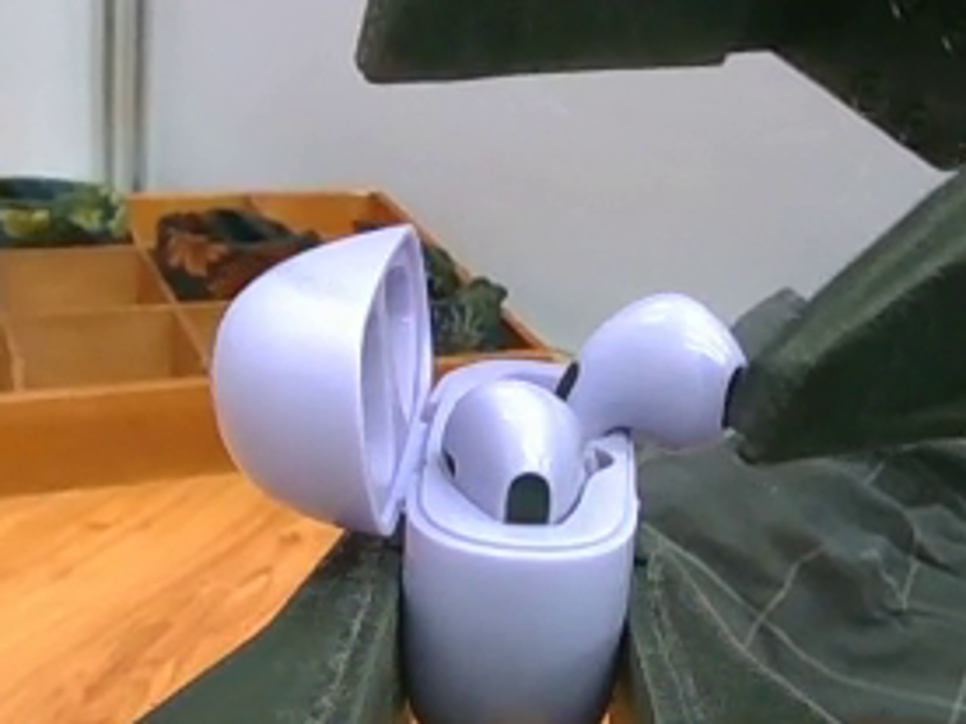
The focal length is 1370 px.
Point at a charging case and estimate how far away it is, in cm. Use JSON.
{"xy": [323, 365], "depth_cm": 11.4}
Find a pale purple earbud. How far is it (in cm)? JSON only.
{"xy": [656, 372], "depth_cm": 12.9}
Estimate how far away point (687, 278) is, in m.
0.862
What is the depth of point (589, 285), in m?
0.891
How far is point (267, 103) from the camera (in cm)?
94.4
